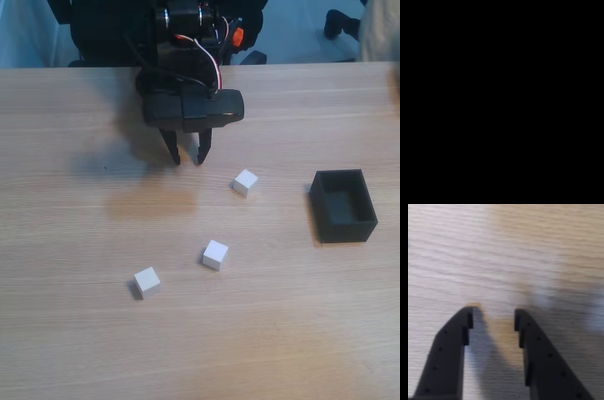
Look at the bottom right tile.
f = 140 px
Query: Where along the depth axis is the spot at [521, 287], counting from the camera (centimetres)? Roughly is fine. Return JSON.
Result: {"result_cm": 10}
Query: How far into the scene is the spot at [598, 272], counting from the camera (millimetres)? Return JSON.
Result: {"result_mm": 104}
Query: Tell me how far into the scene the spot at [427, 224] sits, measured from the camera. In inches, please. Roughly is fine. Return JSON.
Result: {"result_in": 3}
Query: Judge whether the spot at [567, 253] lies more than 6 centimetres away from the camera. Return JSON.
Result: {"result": true}
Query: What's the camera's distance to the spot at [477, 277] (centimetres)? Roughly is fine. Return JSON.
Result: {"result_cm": 10}
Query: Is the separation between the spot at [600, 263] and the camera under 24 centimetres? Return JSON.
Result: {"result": true}
